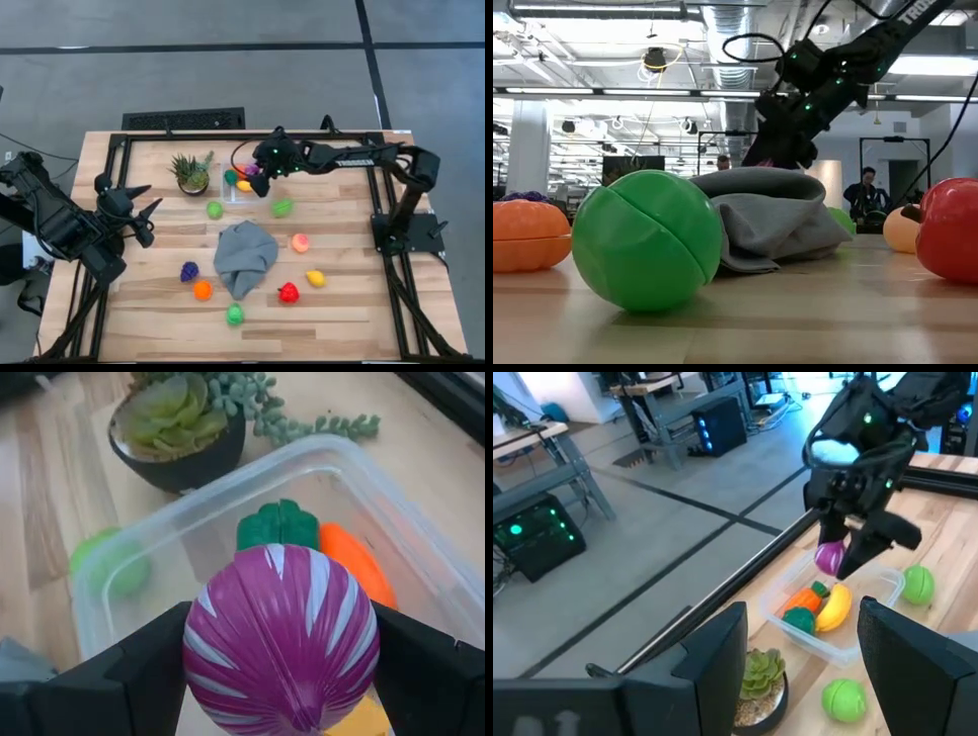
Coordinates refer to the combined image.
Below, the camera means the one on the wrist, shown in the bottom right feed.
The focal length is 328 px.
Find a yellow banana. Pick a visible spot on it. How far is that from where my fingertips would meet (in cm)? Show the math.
Where the fingertips would meet: pixel (800, 614), depth ≈ 11.0 cm
Yellow banana: pixel (836, 606), depth ≈ 49.8 cm
Ahead = object depth - fingertip depth = 49.8 - 11.0 = 38.8 cm
Right of the fingertips ≈ 9.0 cm
Down from the fingertips ≈ 5.7 cm
Straight-line distance = √(ahead² + right² + down²) = √(38.8² + 9.0² + 5.7²) = 40.2 cm
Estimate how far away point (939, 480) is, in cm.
74.7
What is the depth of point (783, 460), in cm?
312.5
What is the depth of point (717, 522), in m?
2.485
